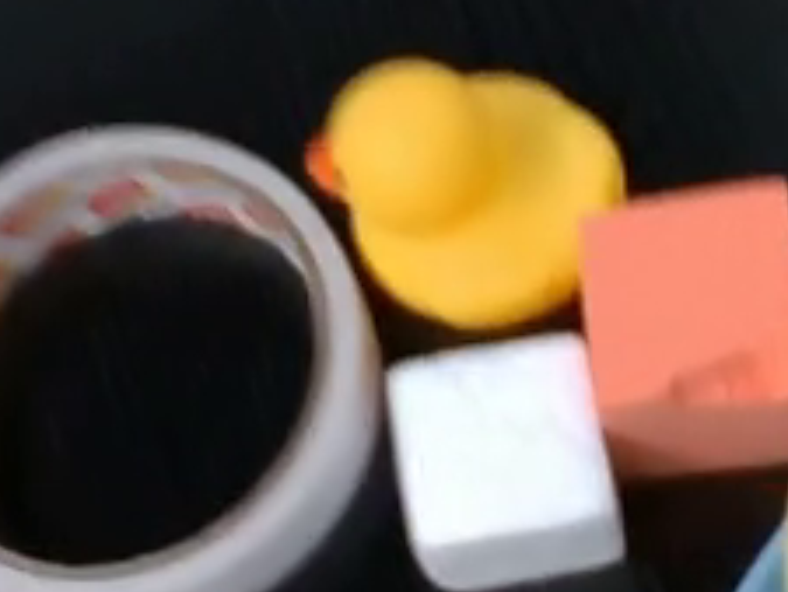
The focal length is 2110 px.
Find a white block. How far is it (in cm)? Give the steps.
Location: (499, 439)
Edges: (480, 349), (524, 580)
Apparent size = √((524 - 480)² + (580 - 349)²) = 235 px
Actual size ≈ 4.2 cm
Distance = focal length · actual size / apparent size = 2110 · 4.2 / 235 = 37.7 cm
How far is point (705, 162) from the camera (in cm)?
41.6
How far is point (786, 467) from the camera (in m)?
0.390
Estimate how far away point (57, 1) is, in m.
0.460
